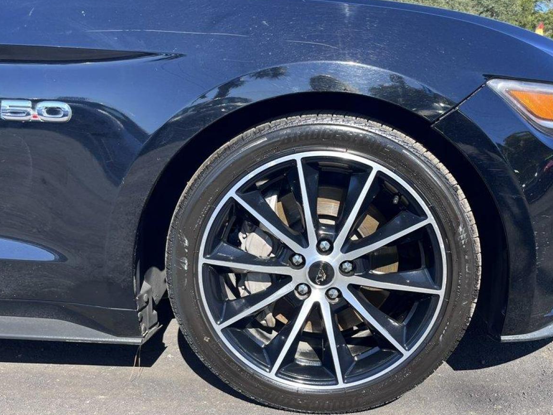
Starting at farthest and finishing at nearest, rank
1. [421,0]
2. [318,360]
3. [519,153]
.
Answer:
[421,0], [318,360], [519,153]

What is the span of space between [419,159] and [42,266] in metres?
1.34

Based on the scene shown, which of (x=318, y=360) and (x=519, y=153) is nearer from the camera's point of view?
(x=519, y=153)

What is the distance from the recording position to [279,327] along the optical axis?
2.25 m

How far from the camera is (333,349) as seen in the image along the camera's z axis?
1.94 metres

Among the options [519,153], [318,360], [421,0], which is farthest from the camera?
[421,0]

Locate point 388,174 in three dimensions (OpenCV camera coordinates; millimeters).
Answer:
(373, -109, 1814)

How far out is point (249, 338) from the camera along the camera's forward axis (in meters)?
2.05

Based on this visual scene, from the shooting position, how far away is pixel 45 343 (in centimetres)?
253

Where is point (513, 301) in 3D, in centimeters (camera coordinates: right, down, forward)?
(83, 33, 188)

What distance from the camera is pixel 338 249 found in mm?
1882

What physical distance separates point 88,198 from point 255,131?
0.60 m

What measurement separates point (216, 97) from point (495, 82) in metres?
0.90

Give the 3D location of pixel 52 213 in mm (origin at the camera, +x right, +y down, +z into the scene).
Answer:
(-757, 22, 1892)

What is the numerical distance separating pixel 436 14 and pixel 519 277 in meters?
0.95

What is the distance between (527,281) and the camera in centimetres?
184

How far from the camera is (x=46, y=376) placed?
2281 mm

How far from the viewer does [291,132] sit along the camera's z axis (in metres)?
1.82

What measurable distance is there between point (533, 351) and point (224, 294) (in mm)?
1457

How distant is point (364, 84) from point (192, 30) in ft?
1.94

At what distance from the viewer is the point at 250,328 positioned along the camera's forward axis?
6.90 feet

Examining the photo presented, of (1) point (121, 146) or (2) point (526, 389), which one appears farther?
(2) point (526, 389)
